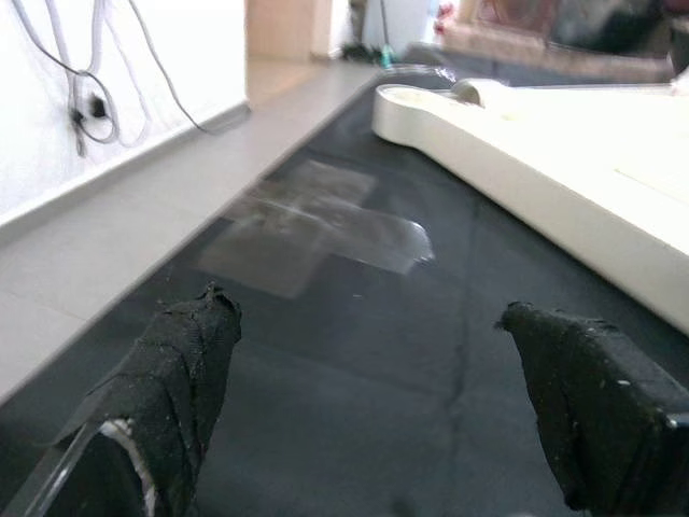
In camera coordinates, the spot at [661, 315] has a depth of 23 cm.
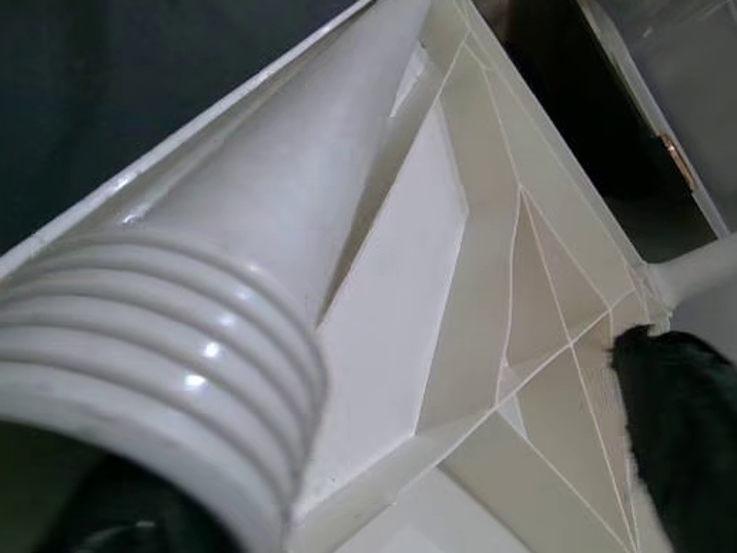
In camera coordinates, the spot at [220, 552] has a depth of 6 cm.
